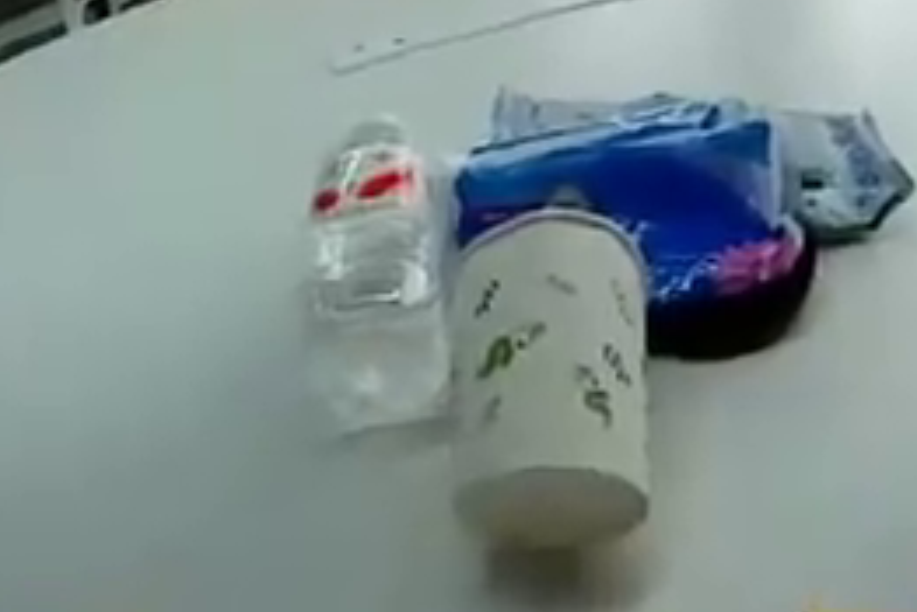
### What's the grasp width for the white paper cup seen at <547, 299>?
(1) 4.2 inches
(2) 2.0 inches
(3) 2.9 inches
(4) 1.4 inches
(2)

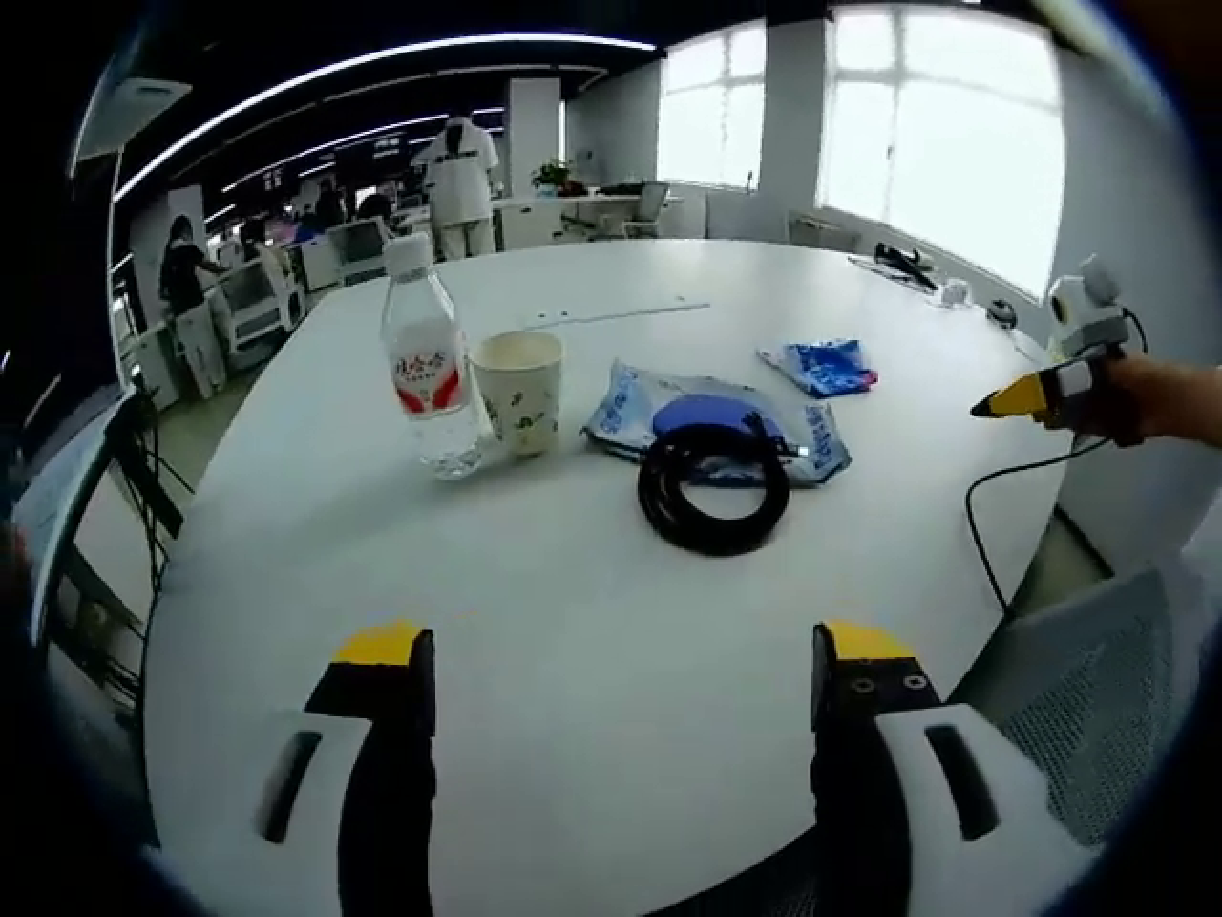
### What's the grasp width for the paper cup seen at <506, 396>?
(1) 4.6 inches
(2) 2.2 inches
(2)

